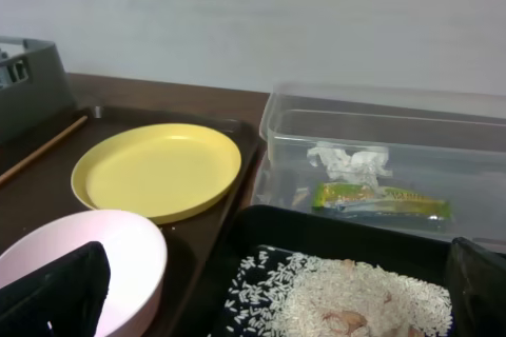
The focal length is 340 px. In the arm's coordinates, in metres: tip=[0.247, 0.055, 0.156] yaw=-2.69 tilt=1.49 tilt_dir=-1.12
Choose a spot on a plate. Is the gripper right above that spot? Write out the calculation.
Plate: at (158, 172)
Going straight down, the gripper lands: below the image
Gap right in the image ≈ -0.133 m
Gap up in the image ≈ 0.269 m
Image right, in the arm's axes = (cos(yaw), sin(yaw)) = (cos(-2.69), sin(-2.69)) = (-0.900, -0.436)
Image up, in the arm's axes = (-sin(yaw), cos(yaw)) = (0.436, -0.900)
Move = gap right × image right + gap up × image up = -0.133 × (-0.900, -0.436) + 0.269 × (0.436, -0.900) = (0.237, -0.184) m
New position = tip + move = (0.247, 0.055) + (0.237, -0.184) = (0.484, -0.129) m
Length of the move = √(0.237² + (-0.184)²) = 0.300 m
Lined up (within 0.02 m)? 0.300 ≥ 0.02, so no
